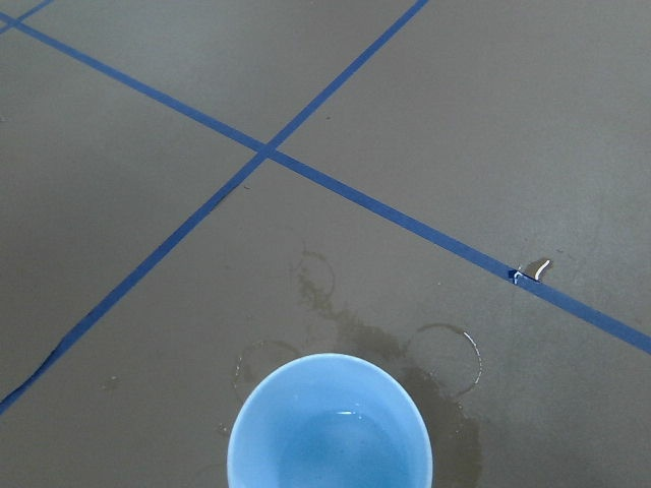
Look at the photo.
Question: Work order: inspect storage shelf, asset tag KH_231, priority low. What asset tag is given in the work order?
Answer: KH_231

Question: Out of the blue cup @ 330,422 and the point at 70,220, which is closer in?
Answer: The blue cup @ 330,422

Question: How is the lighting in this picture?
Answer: The lighting is rather dim and fairly even, with a few small bright reflections.

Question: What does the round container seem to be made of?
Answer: It seems to be made of smooth plastic or glazed ceramic.

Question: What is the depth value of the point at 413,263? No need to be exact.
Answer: 308 mm

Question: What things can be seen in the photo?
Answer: A light blue round container, a grey-brown surface with dark blue lines across it, and some wet marks are in view.

